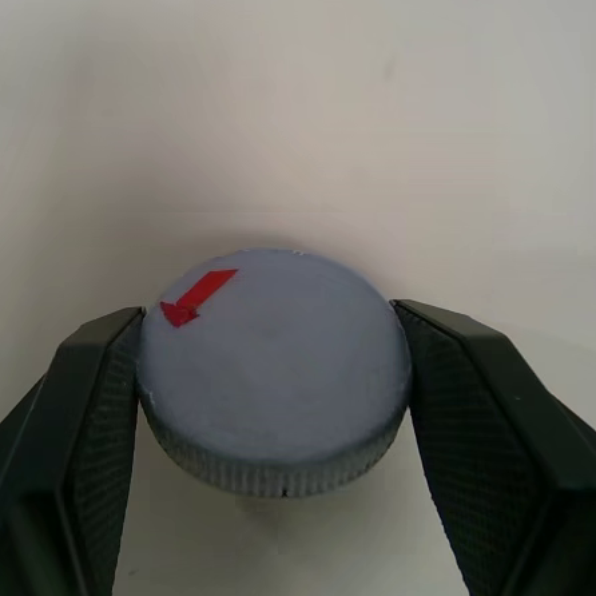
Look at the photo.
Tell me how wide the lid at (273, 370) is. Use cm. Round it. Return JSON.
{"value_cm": 4}
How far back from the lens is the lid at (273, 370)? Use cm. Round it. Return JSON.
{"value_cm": 8}
